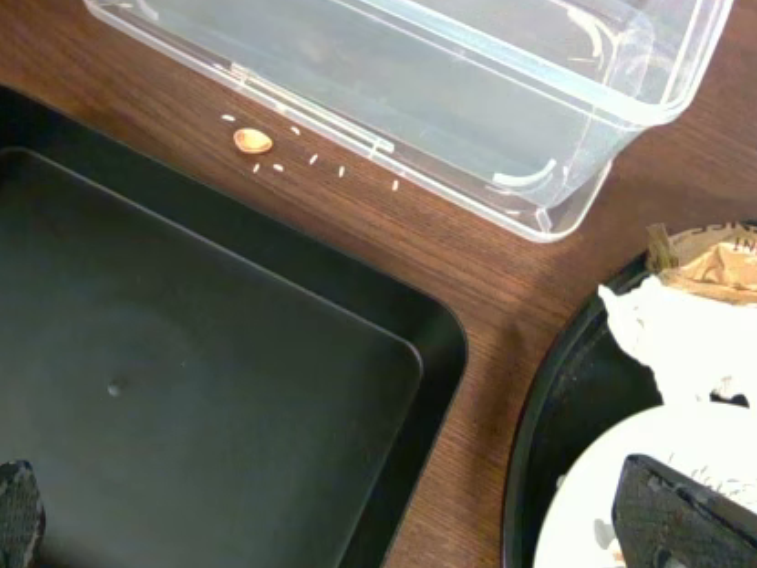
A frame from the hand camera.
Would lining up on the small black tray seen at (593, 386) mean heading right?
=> yes
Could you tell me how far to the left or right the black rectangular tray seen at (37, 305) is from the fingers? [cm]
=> left by 14.1 centimetres
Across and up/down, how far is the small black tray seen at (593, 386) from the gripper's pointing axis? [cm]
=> right by 12.8 centimetres, down by 10.2 centimetres
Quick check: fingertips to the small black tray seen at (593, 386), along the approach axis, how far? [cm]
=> approx. 16.8 centimetres
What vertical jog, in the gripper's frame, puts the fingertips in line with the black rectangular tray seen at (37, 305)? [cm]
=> down by 6.2 centimetres
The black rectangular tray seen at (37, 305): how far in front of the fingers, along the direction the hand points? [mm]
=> approx. 176 millimetres
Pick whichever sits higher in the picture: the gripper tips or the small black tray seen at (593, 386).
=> the small black tray seen at (593, 386)
